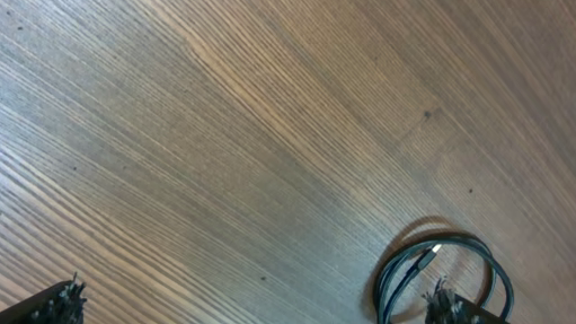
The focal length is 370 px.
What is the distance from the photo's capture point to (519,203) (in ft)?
1.10

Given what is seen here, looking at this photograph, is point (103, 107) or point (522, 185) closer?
point (103, 107)

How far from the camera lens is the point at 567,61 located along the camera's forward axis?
303mm

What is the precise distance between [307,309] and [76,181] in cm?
21.1

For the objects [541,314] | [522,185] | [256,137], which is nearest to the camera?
[256,137]

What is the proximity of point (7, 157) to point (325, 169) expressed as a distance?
0.22 m

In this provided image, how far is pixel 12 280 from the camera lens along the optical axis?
24.4 cm

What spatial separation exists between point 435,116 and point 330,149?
86mm

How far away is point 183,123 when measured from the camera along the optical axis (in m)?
0.24

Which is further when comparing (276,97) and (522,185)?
(522,185)

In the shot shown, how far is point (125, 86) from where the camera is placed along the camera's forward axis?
227 millimetres

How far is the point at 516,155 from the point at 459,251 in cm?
9.4

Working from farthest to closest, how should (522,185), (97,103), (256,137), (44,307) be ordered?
(522,185), (256,137), (97,103), (44,307)

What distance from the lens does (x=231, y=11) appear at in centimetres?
23.1

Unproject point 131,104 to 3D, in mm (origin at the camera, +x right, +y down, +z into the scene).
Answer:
(-102, -37, 231)

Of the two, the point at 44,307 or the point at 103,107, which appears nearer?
the point at 44,307

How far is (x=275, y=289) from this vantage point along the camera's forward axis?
11.76 inches

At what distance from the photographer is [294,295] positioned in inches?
12.02

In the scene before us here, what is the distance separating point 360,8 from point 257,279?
214mm

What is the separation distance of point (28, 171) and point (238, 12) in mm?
171

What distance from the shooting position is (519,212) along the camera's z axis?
33.7cm

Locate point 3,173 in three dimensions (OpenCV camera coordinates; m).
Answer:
(-0.185, 0.007, 0.223)

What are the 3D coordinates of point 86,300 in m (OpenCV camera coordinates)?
(-0.153, 0.105, 0.261)
